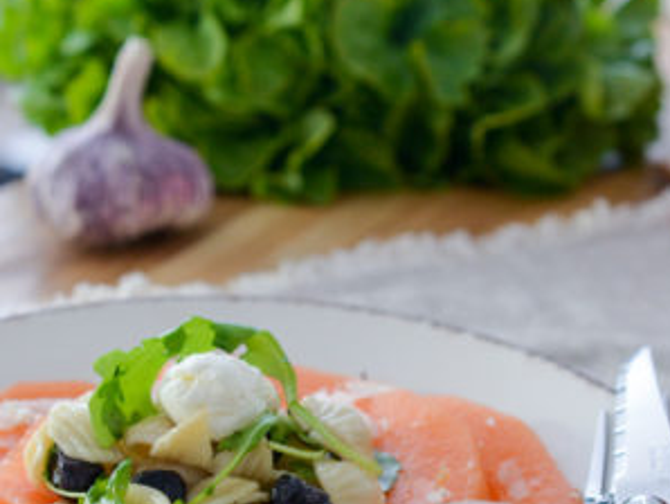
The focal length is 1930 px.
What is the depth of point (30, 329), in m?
0.669
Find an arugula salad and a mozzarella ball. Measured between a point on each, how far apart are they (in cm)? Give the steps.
Arugula salad: at (214, 471), depth: about 54.4 cm
Mozzarella ball: at (214, 392), depth: about 54.3 cm
Offset across the image: about 2.2 cm
Depth offset = 54.4 - 54.3 = 0.1 cm
Straight-line distance = sqrt(offset across the image^2 + depth offset^2) = sqrt(2.2^2 + 0.1^2) = 2.2 cm
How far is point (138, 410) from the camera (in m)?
0.555
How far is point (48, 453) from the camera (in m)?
0.552
